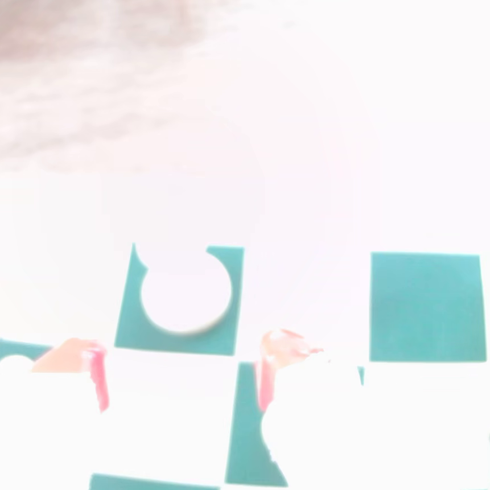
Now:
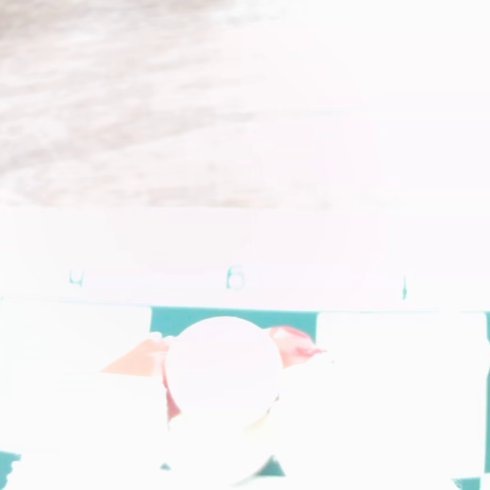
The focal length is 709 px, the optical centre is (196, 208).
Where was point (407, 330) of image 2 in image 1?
[312, 260]
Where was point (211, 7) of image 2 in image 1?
[187, 45]
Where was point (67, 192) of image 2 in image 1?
[78, 166]
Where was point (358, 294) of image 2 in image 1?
[277, 235]
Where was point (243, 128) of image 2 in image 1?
[204, 127]
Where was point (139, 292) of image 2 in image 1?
[125, 231]
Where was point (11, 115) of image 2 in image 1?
[39, 114]
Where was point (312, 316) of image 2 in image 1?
[245, 248]
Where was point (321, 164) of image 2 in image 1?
[257, 151]
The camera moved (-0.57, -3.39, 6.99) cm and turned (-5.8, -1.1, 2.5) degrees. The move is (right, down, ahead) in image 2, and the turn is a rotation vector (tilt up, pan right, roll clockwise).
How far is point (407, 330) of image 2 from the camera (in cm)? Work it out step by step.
Match in image 1: (312, 260)
Lens distortion: too large to triangulate
Estimated depth ≈ 14.6 cm
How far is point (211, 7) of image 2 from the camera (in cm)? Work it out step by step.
Match in image 1: (187, 45)
Lens distortion: too large to triangulate
Estimated depth ≈ 19.5 cm
